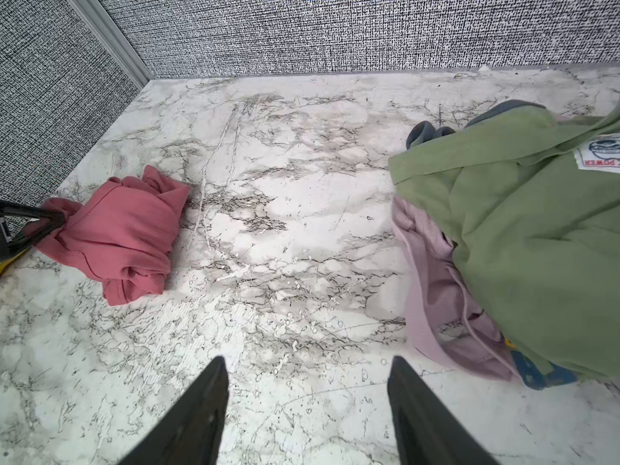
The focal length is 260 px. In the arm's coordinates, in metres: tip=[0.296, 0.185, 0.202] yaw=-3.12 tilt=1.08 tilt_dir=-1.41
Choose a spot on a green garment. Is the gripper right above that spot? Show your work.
Green garment: pixel (572, 259)
Spot straight below the gripper: (357, 395)
Gap right in the image ≈ 0.151 m
Gap up in the image ≈ 0.062 m
Image right, in the arm's axes = (cos(yaw), sin(yaw)) = (cos(-3.12), sin(-3.12)) = (-1.000, -0.022)
Image up, in the arm's axes = (-sin(yaw), cos(yaw)) = (0.022, -1.000)
Move = gap right × image right + gap up × image up = 0.151 × (-1.000, -0.022) + 0.062 × (0.022, -1.000) = (-0.150, -0.065) m
Target = tip + move = (0.296, 0.185) + (-0.150, -0.065) = (0.146, 0.120) m
Length of the move = √((-0.150)² + (-0.065)²) = 0.163 m
Lined up (within 0.02 m)? 0.163 ≥ 0.02, so no
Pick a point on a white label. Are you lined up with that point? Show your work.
White label: pixel (611, 152)
Spot straight below the gripper: (357, 395)
Gap right in the image ≈ 0.214 m
Gap up in the image ≈ 0.137 m
Image right, in the arm's axes = (cos(yaw), sin(yaw)) = (cos(-3.12), sin(-3.12)) = (-1.000, -0.022)
Image up, in the arm's axes = (-sin(yaw), cos(yaw)) = (0.022, -1.000)
Move = gap right × image right + gap up × image up = 0.214 × (-1.000, -0.022) + 0.137 × (0.022, -1.000) = (-0.211, -0.142) m
Target = tip + move = (0.296, 0.185) + (-0.211, -0.142) = (0.085, 0.043) m
Length of the move = √((-0.211)² + (-0.142)²) = 0.254 m
Lined up (within 0.02 m)? 0.254 ≥ 0.02, so no
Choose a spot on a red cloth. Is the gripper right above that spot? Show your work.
Red cloth: pixel (117, 235)
Spot straight below the gripper: (357, 395)
Gap right in the image ≈ -0.280 m
Gap up in the image ≈ 0.167 m
Image right, in the arm's axes = (cos(yaw), sin(yaw)) = (cos(-3.12), sin(-3.12)) = (-1.000, -0.022)
Image up, in the arm's axes = (-sin(yaw), cos(yaw)) = (0.022, -1.000)
Move = gap right × image right + gap up × image up = -0.280 × (-1.000, -0.022) + 0.167 × (0.022, -1.000) = (0.284, -0.161) m
Target = tip + move = (0.296, 0.185) + (0.284, -0.161) = (0.580, 0.024) m
Length of the move = √(0.284² + (-0.161)²) = 0.326 m
Lined up (within 0.02 m)? 0.326 ≥ 0.02, so no
